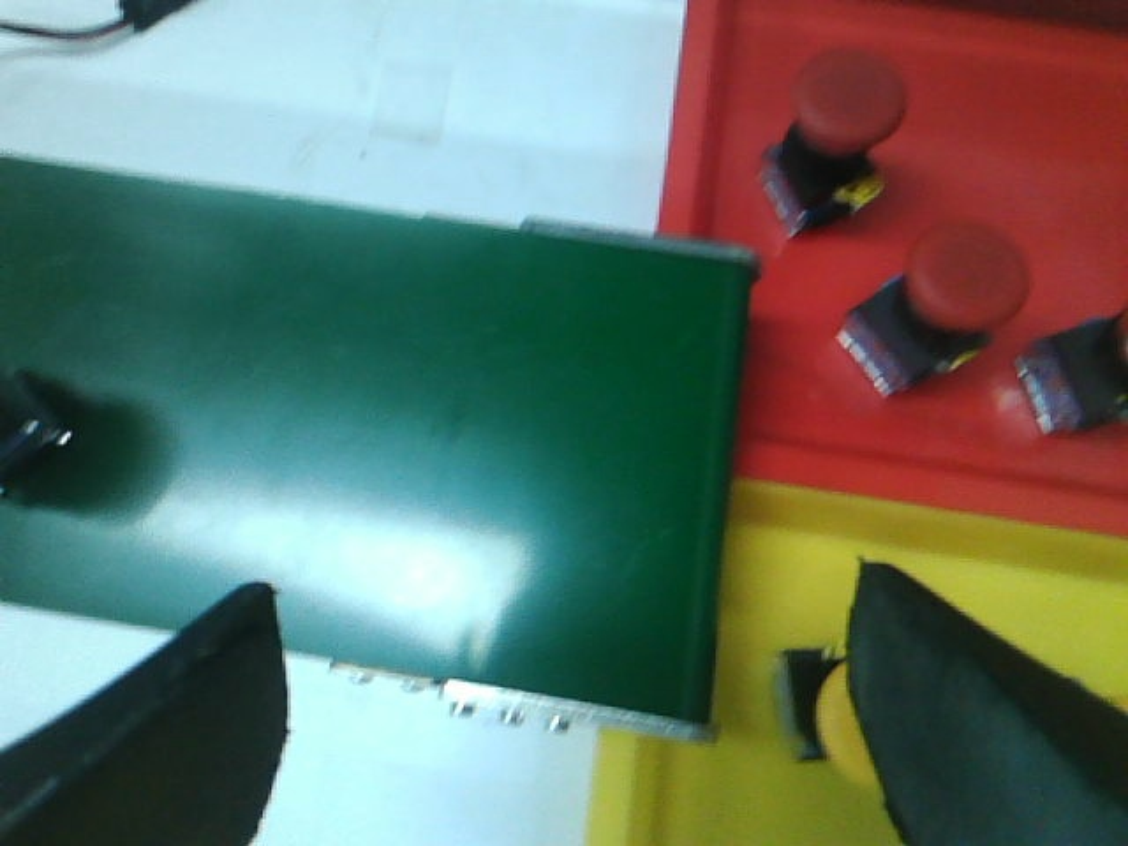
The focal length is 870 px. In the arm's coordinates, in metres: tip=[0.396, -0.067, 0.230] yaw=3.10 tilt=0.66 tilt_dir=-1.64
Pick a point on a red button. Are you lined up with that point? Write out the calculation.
Red button: at (848, 92)
Spot straight below the gripper: (569, 658)
Offset right in the image ~ 0.099 m
Offset up in the image ~ 0.181 m
Image right, in the arm's axes = (cos(yaw), sin(yaw)) = (cos(3.10), sin(3.10)) = (-0.999, 0.042)
Image up, in the arm's axes = (-sin(yaw), cos(yaw)) = (-0.042, -0.999)
Move = offset right * image right + offset up * image up = 0.099 * (-0.999, 0.042) + 0.181 * (-0.042, -0.999) = (-0.107, -0.177) m
New position = tip + move = (0.396, -0.067) + (-0.107, -0.177) = (0.289, -0.244) m
Length of the move = sqrt((-0.107)**2 + (-0.177)**2) = 0.207 m
Lined up (within 0.02 m)? 0.207 >= 0.02, so no
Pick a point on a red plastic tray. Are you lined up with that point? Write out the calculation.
Red plastic tray: at (1012, 140)
Spot straight below the gripper: (569, 658)
Offset right in the image ~ 0.194 m
Offset up in the image ~ 0.209 m
Image right, in the arm's axes = (cos(yaw), sin(yaw)) = (cos(3.10), sin(3.10)) = (-0.999, 0.042)
Image up, in the arm's axes = (-sin(yaw), cos(yaw)) = (-0.042, -0.999)
Move = offset right * image right + offset up * image up = 0.194 * (-0.999, 0.042) + 0.209 * (-0.042, -0.999) = (-0.203, -0.201) m
New position = tip + move = (0.396, -0.067) + (-0.203, -0.201) = (0.193, -0.268) m
Length of the move = sqrt((-0.203)**2 + (-0.201)**2) = 0.286 m
Lined up (within 0.02 m)? 0.286 >= 0.02, so no
